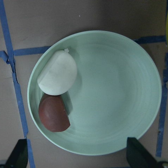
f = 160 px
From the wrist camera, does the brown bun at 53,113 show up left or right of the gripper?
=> left
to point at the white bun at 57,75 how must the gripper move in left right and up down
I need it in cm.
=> left: 2.1, up: 6.3
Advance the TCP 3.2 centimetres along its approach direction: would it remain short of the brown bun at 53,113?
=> yes
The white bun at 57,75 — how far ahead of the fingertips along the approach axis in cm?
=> 6.7
